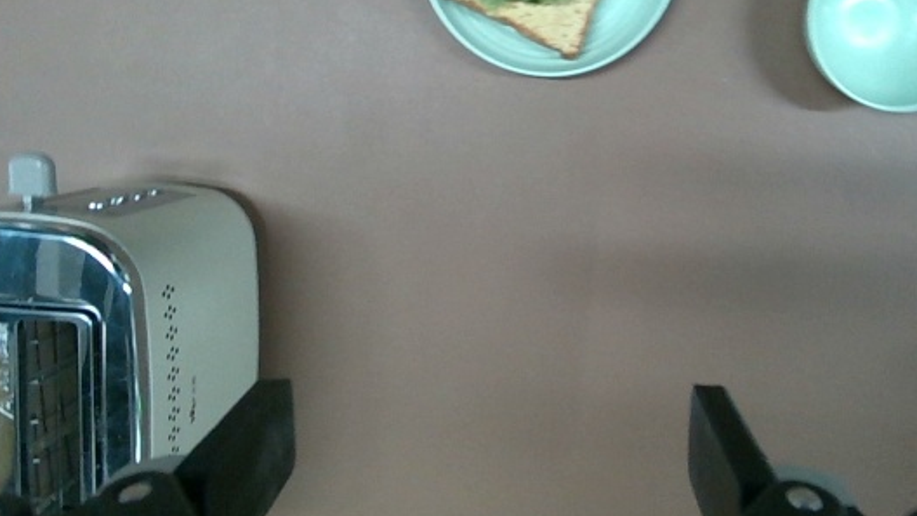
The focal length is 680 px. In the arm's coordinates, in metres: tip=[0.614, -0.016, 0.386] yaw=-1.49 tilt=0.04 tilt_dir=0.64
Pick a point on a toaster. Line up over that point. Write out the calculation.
Toaster: pixel (113, 317)
Where the gripper would land: (533, 215)
Error right in the picture ~ -0.240 m
Error up in the picture ~ -0.033 m
Picture right, in the arm's axes = (cos(yaw), sin(yaw)) = (cos(-1.49), sin(-1.49)) = (0.081, -0.997)
Picture up, in the arm's axes = (-sin(yaw), cos(yaw)) = (0.997, 0.081)
Move = error right * picture right + error up * picture up = -0.240 * (0.081, -0.997) + (-0.033) * (0.997, 0.081) = (-0.052, 0.237) m
Goal = tip + move = (0.614, -0.016) + (-0.052, 0.237) = (0.562, 0.221) m
Length of the move = sqrt((-0.052)**2 + 0.237**2) = 0.243 m
Lined up already (within 0.02 m)? 0.243 >= 0.02, so no
